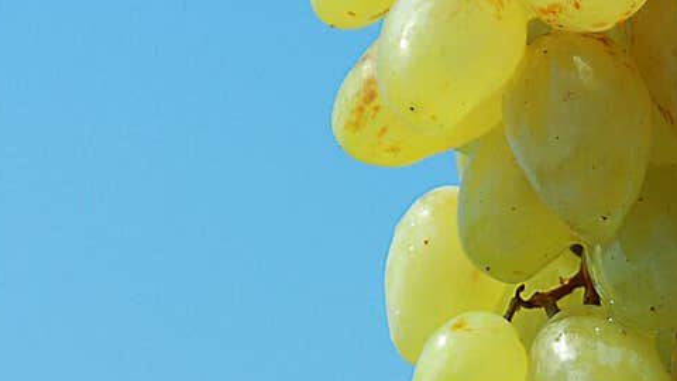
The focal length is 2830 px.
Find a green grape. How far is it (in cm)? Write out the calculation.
Position in the image: (581, 130)
Edge pixels: (559, 30), (602, 240)
Size in the image = √((602 − 559)² + (240 − 30)²) = 214 px
Real size ≈ 3.2 cm
Depth = focal length × real size / size in the image = 2830 × 3.2 / 214 = 42.3 cm
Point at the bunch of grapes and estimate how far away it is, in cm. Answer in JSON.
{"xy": [628, 232], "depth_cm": 43.1}
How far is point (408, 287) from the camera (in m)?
0.461
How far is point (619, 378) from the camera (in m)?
0.429
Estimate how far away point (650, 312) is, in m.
0.431
